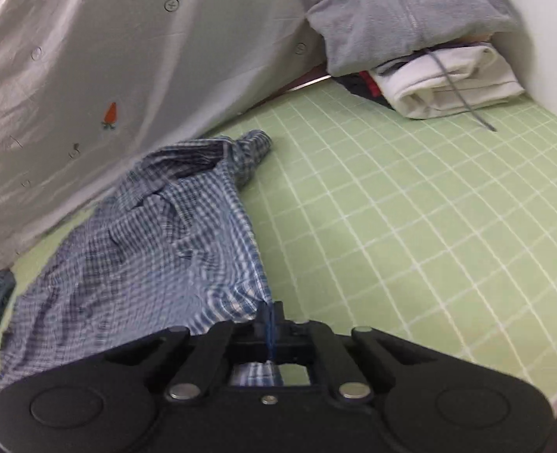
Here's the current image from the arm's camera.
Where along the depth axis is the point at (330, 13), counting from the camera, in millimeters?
385 mm

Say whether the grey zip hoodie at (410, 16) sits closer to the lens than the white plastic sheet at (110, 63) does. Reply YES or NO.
YES

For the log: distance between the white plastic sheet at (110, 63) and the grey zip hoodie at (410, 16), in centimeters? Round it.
52 cm

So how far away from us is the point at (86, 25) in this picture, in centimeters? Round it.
34 cm

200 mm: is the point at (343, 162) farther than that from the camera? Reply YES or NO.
YES

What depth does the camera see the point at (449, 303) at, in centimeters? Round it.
21 cm

